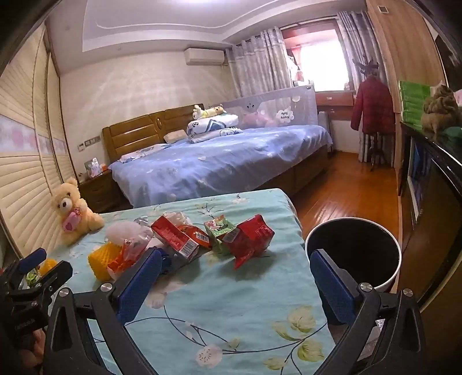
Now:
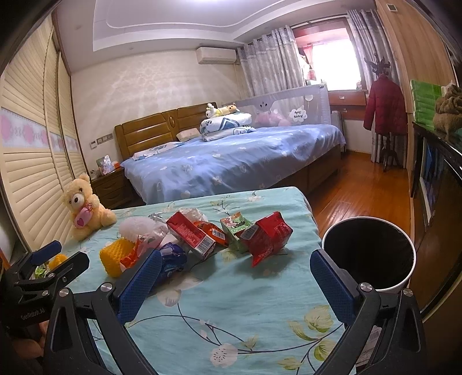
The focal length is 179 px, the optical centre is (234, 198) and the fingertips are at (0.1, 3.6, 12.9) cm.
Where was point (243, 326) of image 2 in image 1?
[227, 327]
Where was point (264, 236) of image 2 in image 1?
[245, 239]
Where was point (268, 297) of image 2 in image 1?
[252, 299]
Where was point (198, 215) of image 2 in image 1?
[182, 218]
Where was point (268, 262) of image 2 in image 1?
[250, 264]
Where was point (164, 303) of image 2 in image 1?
[150, 305]
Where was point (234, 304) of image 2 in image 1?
[218, 305]
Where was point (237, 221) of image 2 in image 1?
[221, 224]
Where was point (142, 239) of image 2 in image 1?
[128, 243]
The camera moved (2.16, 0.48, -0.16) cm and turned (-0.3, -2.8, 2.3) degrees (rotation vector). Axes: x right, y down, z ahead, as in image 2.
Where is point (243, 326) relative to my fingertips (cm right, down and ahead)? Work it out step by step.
In image 1: (227, 327)
Lens distortion: too large to triangulate
Estimated depth ≈ 17.4 cm
Right of the camera ≈ 1.1 cm
Down from the camera ≈ 15.5 cm
Offset = (right, down, depth) − fingertips = (1.1, 15.5, 17.4) − (0.1, 3.6, 12.9) = (1.0, 11.9, 4.5) cm
If I closed now, would that point be between the fingertips? no
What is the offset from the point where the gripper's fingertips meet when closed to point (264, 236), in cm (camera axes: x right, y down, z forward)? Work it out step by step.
In image 1: (245, 239)
Lens distortion: small
Without the rotation = (245, 239) rotated by (0.3, 2.8, -2.3) degrees = (255, 238)
Shift in x = 255 − 264 = -9 px, too small to triangulate
Estimated depth ≈ 25.9 cm
Right of the camera ≈ 4.4 cm
Down from the camera ≈ 5.7 cm
Offset = (right, down, depth) − fingertips = (4.4, 5.7, 25.9) − (0.1, 3.6, 12.9) = (4.3, 2.1, 13.0) cm
If I closed now, would that point be between the fingertips? no
